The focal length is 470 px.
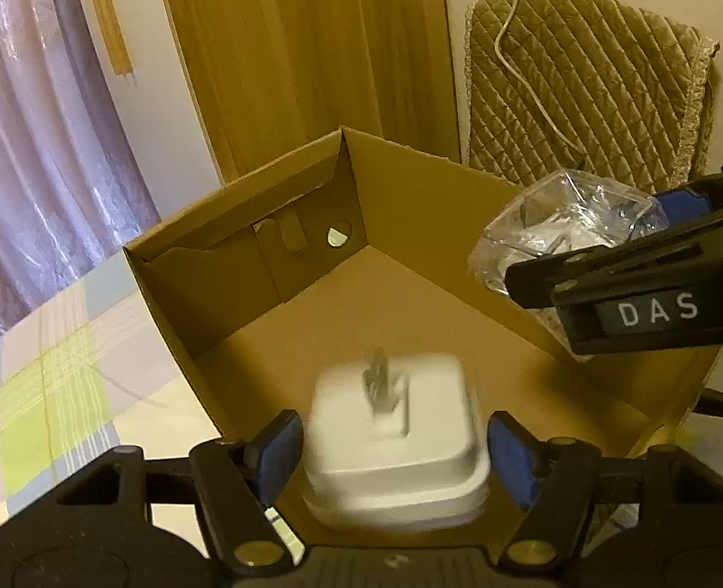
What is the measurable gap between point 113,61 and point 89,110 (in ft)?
1.47

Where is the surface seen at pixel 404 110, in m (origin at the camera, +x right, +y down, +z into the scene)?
(0.074, -0.334, 0.802)

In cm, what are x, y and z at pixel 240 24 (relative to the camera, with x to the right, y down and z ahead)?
(-17.0, -36.4, 54.2)

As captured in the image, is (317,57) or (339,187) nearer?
(339,187)

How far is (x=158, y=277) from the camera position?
33.7 centimetres

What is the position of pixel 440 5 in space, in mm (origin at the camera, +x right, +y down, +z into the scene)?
(135, -533, 731)

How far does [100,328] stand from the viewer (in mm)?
459

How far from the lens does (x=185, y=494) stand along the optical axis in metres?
0.09

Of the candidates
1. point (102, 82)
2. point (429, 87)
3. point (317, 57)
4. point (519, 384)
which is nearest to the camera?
point (519, 384)

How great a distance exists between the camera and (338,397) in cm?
13.9

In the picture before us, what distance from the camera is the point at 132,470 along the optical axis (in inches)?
3.24

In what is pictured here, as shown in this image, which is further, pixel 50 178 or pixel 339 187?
pixel 50 178

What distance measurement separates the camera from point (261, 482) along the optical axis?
0.10m

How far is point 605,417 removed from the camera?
10.65 inches

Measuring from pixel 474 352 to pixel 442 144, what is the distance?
2.189 feet

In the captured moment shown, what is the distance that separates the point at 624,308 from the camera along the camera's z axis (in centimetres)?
9.4

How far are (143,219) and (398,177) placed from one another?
1276mm

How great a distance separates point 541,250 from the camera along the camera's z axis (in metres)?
0.16

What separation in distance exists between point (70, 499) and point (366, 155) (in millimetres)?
348

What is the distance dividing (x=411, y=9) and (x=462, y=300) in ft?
1.95

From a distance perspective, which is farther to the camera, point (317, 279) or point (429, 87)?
point (429, 87)

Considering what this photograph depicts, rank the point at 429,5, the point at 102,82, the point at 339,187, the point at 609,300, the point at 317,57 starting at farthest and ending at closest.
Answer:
the point at 102,82 > the point at 429,5 > the point at 317,57 > the point at 339,187 > the point at 609,300
